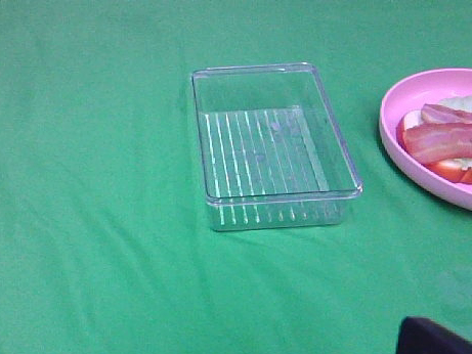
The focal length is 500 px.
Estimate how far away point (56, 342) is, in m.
0.39
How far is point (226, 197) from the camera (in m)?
0.44
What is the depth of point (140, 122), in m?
0.56
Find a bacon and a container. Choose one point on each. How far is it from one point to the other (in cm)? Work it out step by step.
Bacon: at (465, 138), depth ≈ 49.2 cm
Container: at (275, 210), depth ≈ 46.1 cm
Difference in the image plane ≈ 20.0 cm
Depth difference = 49.2 - 46.1 = 3.1 cm
Distance = √(difference in the image plane² + depth difference²) = √(20.0² + 3.1²) = 20.2 cm
